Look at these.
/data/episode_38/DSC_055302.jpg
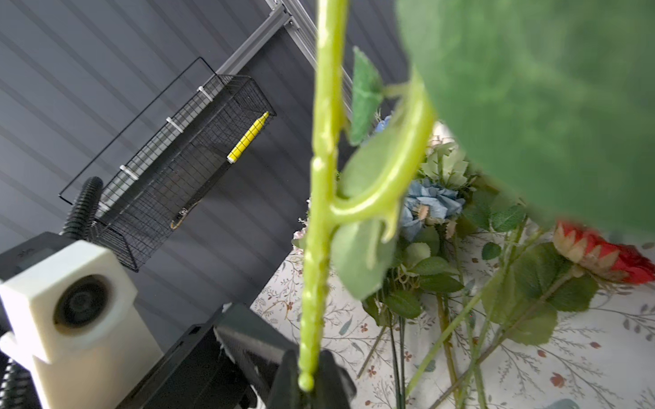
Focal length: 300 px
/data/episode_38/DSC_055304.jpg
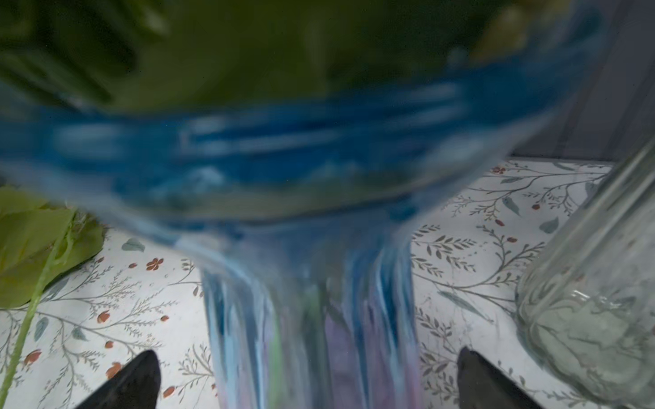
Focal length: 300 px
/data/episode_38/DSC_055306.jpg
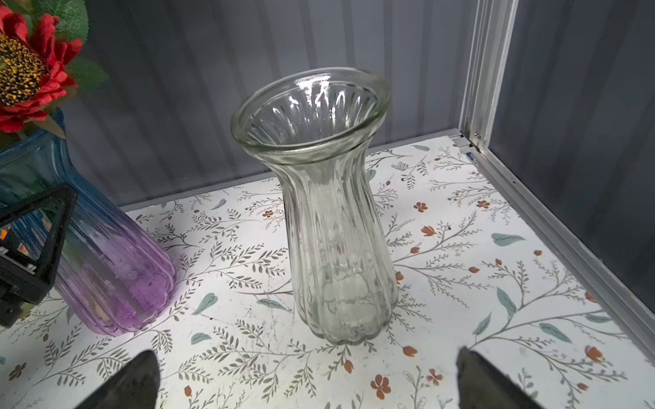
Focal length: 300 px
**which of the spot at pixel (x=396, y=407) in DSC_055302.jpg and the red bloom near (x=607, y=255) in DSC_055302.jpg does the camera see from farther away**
the spot at pixel (x=396, y=407) in DSC_055302.jpg

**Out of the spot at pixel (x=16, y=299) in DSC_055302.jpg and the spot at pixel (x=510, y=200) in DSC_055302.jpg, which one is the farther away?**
the spot at pixel (x=510, y=200) in DSC_055302.jpg

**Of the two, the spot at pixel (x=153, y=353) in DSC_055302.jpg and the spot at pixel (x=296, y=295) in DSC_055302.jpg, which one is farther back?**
the spot at pixel (x=296, y=295) in DSC_055302.jpg

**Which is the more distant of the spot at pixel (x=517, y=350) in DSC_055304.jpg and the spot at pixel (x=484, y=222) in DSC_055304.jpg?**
the spot at pixel (x=484, y=222) in DSC_055304.jpg

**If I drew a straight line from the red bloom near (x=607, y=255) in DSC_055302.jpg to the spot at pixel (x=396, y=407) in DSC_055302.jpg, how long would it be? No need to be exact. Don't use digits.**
ten inches

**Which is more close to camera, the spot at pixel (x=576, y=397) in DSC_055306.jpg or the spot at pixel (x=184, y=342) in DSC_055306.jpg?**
the spot at pixel (x=576, y=397) in DSC_055306.jpg

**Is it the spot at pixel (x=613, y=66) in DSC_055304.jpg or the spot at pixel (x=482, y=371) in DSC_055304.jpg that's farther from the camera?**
the spot at pixel (x=613, y=66) in DSC_055304.jpg

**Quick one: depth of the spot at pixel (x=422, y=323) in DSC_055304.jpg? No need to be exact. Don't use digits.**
ten inches

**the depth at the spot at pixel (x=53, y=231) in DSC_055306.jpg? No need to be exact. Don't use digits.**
nine inches

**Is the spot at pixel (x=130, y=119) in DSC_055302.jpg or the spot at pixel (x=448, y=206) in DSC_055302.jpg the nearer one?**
the spot at pixel (x=448, y=206) in DSC_055302.jpg

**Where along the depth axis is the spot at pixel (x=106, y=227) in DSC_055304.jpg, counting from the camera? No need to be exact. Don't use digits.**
fourteen inches

